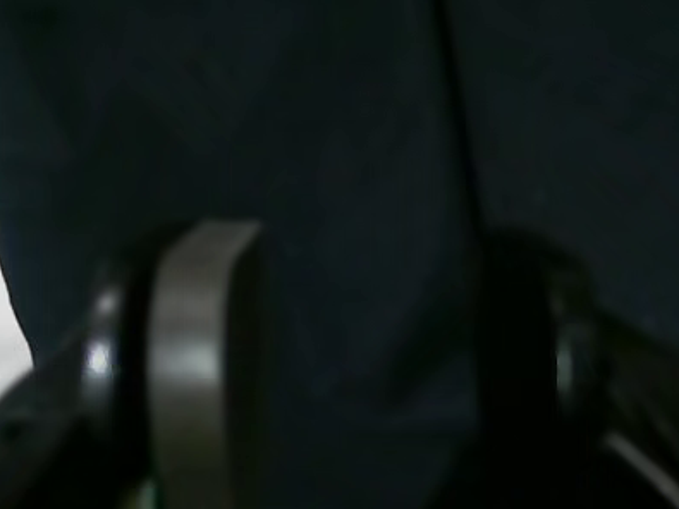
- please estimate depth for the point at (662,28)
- 0.273 metres
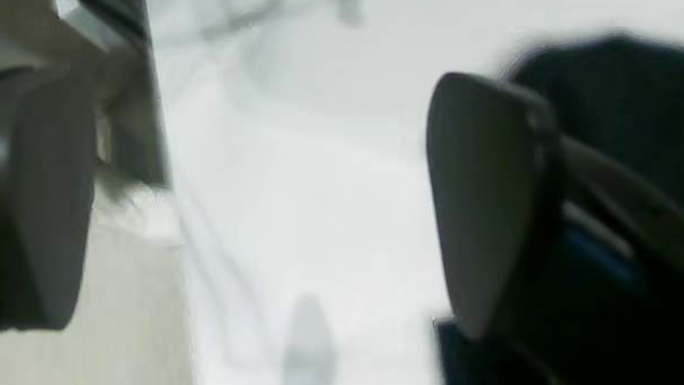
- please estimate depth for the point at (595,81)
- 0.307 metres
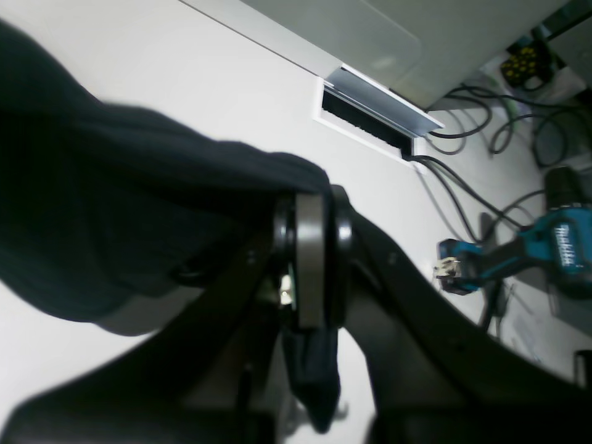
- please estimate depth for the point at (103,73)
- 0.399 metres
